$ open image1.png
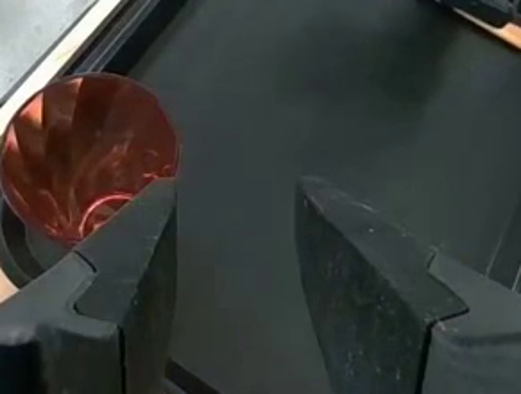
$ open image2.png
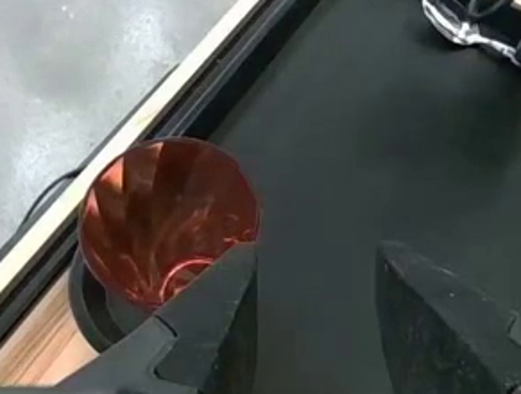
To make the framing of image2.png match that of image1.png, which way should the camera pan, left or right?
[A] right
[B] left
A

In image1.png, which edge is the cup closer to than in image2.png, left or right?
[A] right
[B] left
B

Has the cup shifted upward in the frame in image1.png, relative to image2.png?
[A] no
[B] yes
B

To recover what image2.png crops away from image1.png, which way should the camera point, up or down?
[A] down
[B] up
A

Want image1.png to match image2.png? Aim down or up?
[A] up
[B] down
A

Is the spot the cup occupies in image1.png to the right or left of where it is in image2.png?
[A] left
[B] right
A

